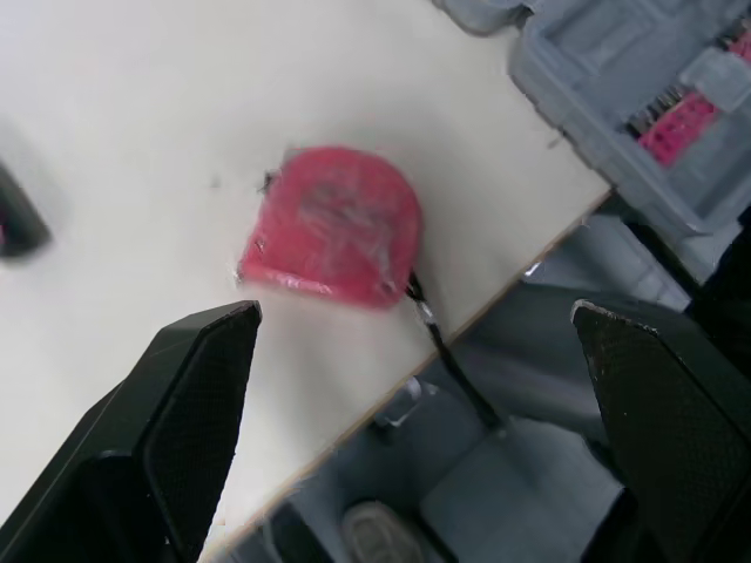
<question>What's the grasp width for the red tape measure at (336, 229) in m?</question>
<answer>approx. 0.057 meters</answer>
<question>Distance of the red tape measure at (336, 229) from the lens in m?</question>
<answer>approx. 0.162 meters</answer>
